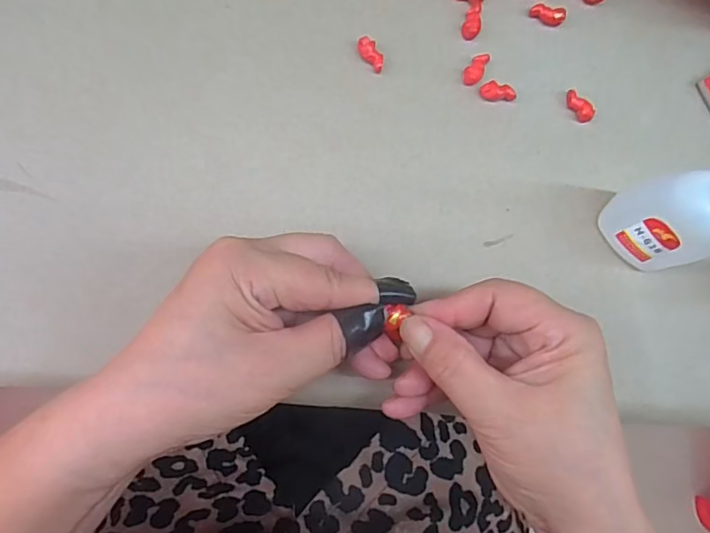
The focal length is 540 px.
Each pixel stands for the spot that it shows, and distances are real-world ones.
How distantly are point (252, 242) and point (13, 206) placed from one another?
0.119 meters

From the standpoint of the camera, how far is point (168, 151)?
256 millimetres

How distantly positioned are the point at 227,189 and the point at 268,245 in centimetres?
5.8

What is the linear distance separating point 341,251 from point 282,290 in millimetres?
41

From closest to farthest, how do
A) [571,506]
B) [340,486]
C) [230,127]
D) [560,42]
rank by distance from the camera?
[571,506] < [230,127] < [560,42] < [340,486]

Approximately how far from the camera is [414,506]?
13.56 inches

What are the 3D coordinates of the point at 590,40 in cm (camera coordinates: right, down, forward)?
(12.8, -12.3, 29.3)

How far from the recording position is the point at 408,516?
337 mm

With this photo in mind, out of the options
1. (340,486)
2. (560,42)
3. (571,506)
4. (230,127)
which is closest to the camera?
(571,506)

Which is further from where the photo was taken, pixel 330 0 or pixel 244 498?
pixel 244 498

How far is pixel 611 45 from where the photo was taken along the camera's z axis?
0.970ft

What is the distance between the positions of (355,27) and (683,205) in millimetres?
177

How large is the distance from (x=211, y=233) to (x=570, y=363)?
0.550 ft

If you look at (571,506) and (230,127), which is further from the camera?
(230,127)

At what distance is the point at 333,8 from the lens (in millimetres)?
274

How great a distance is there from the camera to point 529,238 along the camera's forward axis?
10.88 inches

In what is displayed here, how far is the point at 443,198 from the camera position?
27.2 centimetres

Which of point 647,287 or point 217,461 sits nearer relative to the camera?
point 647,287

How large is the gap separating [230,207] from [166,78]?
70 millimetres

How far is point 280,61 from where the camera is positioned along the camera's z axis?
0.877 feet

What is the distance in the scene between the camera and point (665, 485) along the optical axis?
1.190 meters

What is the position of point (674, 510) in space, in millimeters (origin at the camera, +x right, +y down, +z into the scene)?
(700, 535, 1177)

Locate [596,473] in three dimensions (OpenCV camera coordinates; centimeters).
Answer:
(8.9, 7.6, 19.9)
